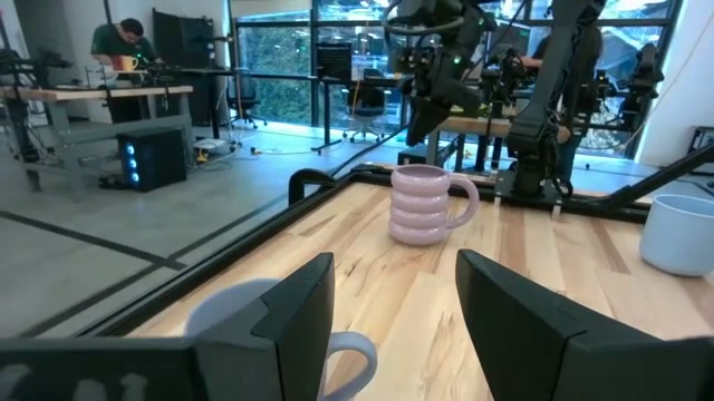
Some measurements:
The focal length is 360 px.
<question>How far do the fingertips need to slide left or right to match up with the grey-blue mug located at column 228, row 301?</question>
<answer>Left 10.2 cm</answer>
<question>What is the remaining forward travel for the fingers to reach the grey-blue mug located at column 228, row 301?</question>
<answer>Roughly 11.4 cm</answer>
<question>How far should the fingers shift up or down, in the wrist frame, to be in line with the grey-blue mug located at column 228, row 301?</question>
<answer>Down 9.3 cm</answer>
